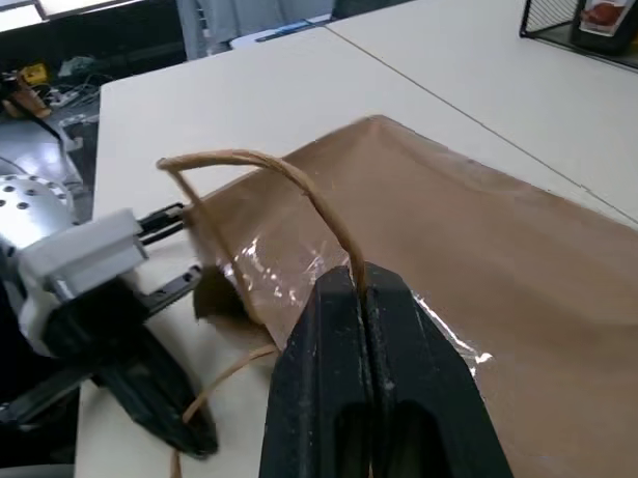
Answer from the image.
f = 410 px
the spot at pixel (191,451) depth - 20.1cm
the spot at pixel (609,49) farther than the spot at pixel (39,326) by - 27.2cm
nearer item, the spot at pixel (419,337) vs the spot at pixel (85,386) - the spot at pixel (419,337)
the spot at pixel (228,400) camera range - 22.5cm
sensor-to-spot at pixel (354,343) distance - 6.6cm
